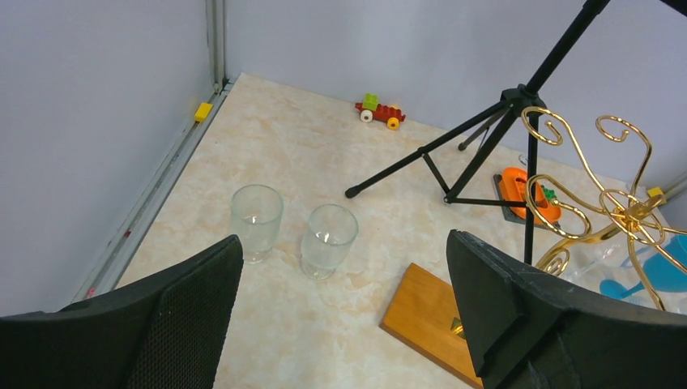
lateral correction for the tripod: Right: 23.9cm.
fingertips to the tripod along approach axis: 34.0cm.
